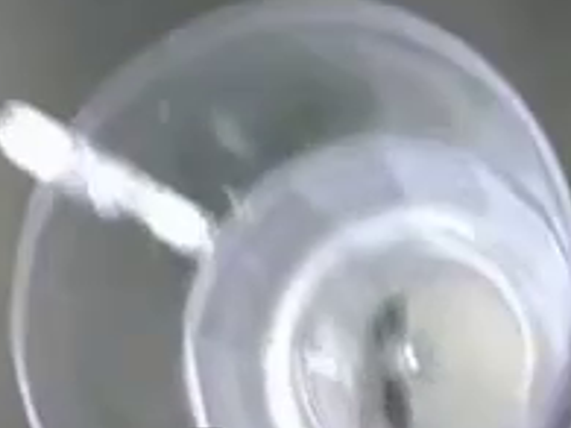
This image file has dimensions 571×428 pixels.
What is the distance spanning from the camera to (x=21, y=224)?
9.27 inches

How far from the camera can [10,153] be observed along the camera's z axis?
0.794ft

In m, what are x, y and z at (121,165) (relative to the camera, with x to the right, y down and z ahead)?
(-0.039, -0.011, 0.229)

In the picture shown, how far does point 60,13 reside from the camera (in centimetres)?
24.7

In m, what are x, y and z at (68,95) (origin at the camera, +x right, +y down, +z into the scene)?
(-0.053, -0.029, 0.240)

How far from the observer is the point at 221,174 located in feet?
0.724

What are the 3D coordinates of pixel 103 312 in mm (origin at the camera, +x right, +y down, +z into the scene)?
(-42, 23, 222)

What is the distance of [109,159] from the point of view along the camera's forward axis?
0.230 m

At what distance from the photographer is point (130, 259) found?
223mm

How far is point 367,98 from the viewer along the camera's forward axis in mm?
211

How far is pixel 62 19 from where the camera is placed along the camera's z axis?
247 mm

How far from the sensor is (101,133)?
233mm
